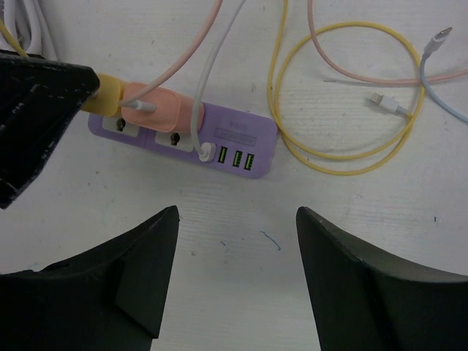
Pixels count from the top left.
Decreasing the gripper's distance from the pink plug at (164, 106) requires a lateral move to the left.
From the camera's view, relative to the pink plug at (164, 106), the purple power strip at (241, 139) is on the right.
